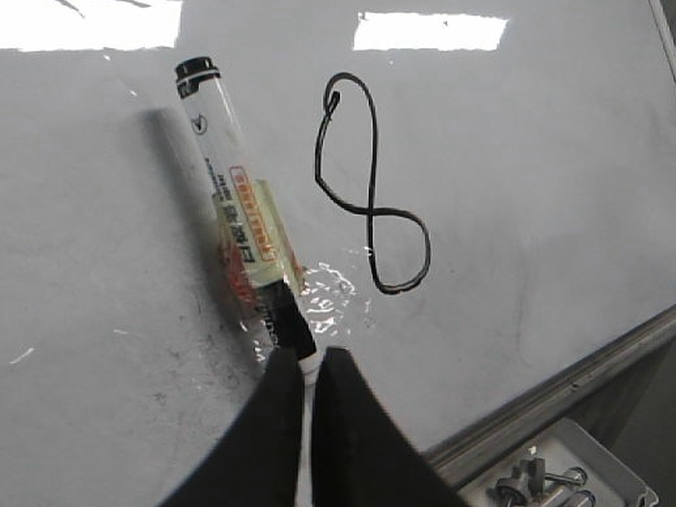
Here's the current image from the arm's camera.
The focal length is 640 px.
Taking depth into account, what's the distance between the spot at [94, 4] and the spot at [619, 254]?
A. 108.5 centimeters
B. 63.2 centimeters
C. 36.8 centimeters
C
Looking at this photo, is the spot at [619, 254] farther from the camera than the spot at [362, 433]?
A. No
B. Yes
B
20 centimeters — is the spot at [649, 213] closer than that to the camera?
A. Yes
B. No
B
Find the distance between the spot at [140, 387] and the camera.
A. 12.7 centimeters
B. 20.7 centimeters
B
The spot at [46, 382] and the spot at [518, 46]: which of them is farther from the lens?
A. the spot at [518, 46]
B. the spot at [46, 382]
A
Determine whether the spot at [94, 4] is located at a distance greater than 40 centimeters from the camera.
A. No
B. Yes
A
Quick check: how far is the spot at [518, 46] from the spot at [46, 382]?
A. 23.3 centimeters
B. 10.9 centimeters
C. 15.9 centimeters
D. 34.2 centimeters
D
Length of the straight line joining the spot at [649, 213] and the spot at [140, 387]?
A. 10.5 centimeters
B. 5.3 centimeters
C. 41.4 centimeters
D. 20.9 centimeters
C
